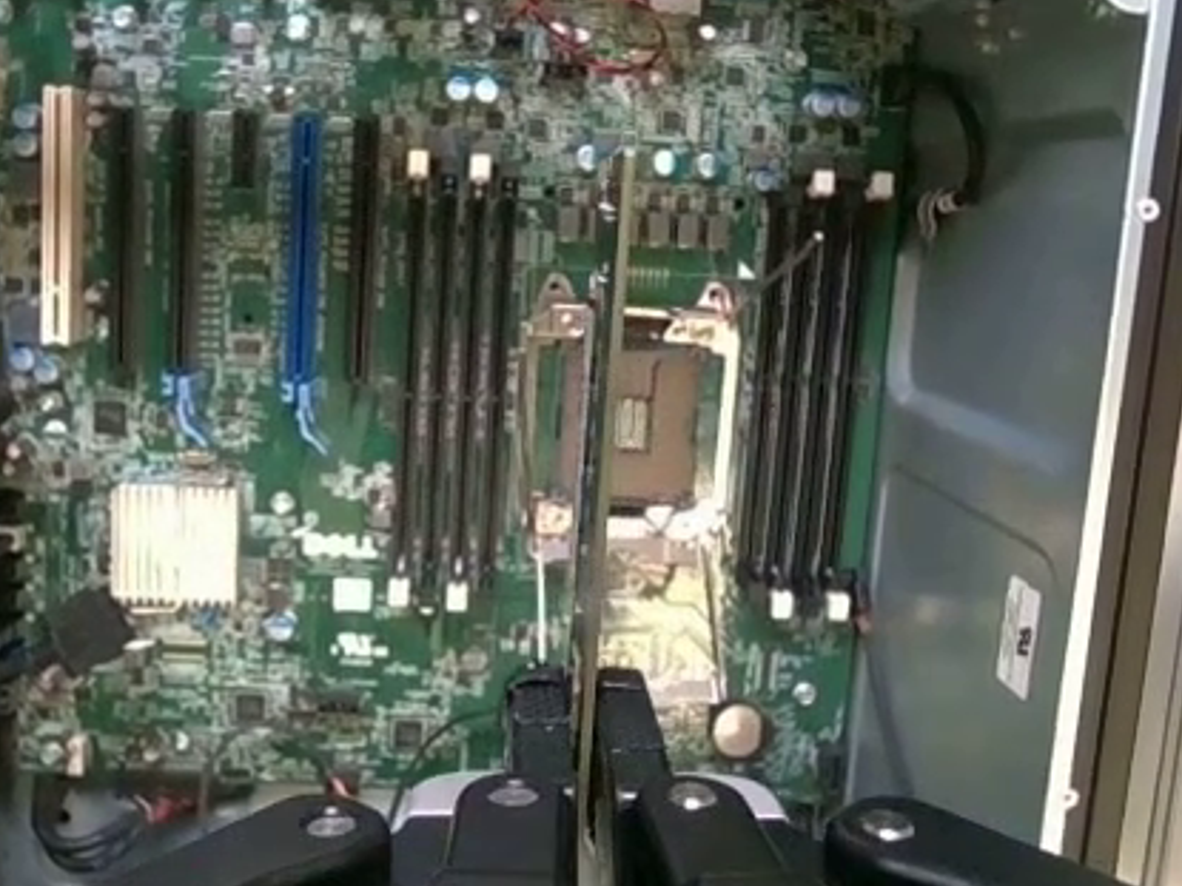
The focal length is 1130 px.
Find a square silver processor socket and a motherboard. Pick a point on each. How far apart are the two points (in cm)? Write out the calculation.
Square silver processor socket: at (667, 405), depth ~ 39.6 cm
Motherboard: at (254, 622), depth ~ 40.5 cm
Offset in the image plane ~ 16.7 cm
Depth offset = 40.5 - 39.6 = 0.9 cm
Straight-line distance = sqrt(offset in the image plane**2 + depth offset**2) = sqrt(16.7**2 + 0.9**2) = 16.7 cm
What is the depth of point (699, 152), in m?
0.39
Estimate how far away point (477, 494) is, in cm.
39.8
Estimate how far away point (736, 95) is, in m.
0.38
